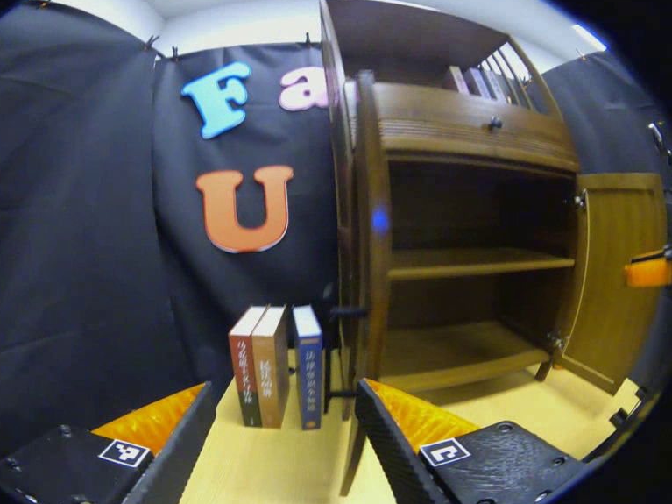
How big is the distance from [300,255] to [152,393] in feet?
2.315

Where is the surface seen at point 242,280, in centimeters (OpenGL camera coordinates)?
(-30.4, -10.7, -87.1)

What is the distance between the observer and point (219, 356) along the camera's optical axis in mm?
883

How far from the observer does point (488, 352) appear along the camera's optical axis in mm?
602

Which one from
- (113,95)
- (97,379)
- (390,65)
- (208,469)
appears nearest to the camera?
(208,469)

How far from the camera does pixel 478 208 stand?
79.7cm

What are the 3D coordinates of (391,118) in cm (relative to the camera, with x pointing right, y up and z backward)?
(9.8, 24.6, -40.9)

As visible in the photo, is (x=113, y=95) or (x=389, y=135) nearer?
(x=389, y=135)

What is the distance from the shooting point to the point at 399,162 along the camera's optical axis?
17.67 inches

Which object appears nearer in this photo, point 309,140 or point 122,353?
point 122,353

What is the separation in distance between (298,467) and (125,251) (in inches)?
29.48

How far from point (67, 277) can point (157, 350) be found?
15.58 inches

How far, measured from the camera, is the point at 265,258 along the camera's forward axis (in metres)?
0.875

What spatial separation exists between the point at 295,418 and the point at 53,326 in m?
0.617

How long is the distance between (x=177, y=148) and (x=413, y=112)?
0.769 metres

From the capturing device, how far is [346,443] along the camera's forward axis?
43.8 cm

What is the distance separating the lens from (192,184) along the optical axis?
2.656ft

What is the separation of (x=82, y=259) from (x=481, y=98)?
3.194 ft

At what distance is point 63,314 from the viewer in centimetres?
40.1

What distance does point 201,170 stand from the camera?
2.674 ft

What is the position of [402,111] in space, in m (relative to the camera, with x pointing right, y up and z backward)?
(0.121, 0.265, -0.409)

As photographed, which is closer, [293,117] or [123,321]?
[123,321]

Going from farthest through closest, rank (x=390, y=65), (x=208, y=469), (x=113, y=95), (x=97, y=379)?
(x=390, y=65), (x=113, y=95), (x=97, y=379), (x=208, y=469)
